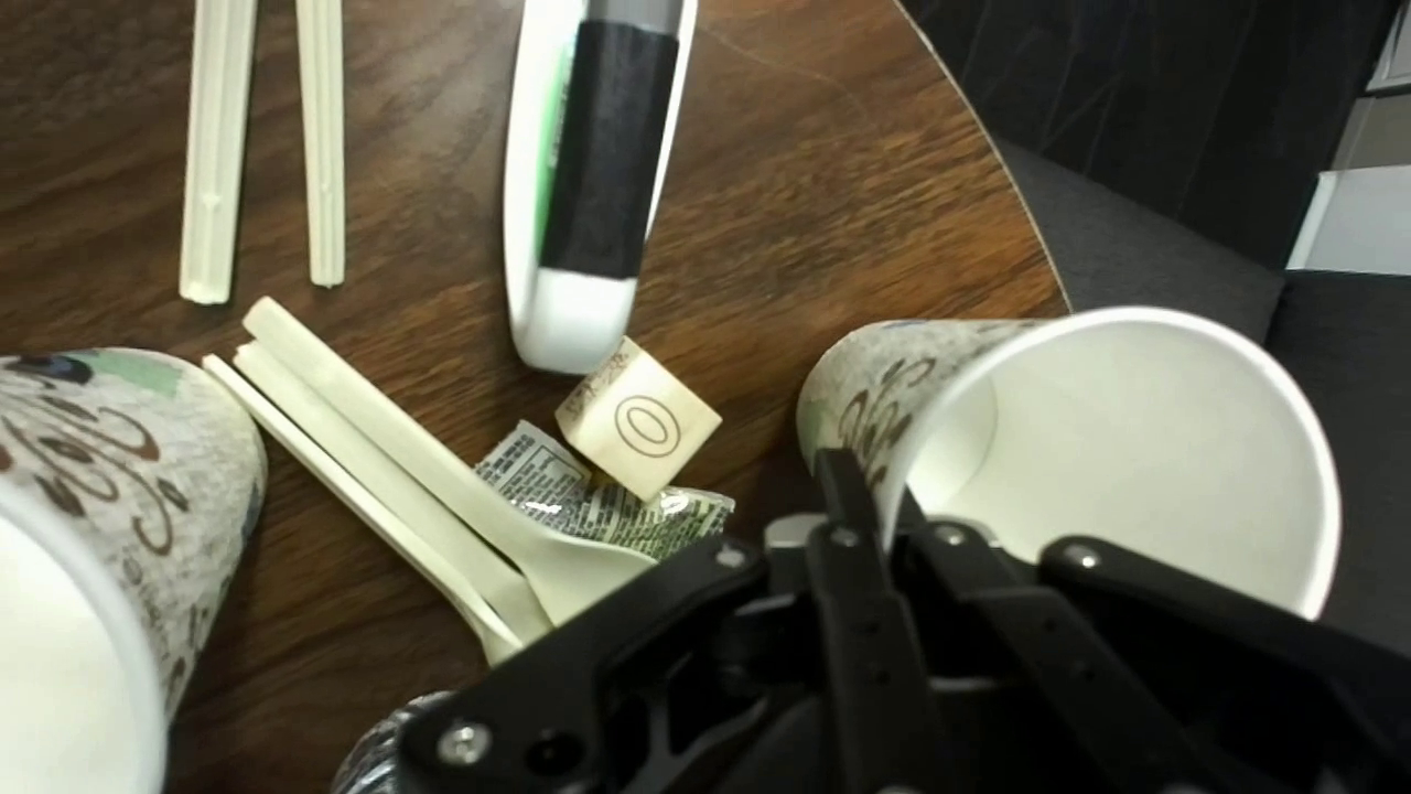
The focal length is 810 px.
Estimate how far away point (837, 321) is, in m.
0.256
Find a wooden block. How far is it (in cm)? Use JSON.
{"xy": [645, 424], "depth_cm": 22.1}
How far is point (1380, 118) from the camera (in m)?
1.635
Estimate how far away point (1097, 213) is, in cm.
108.9
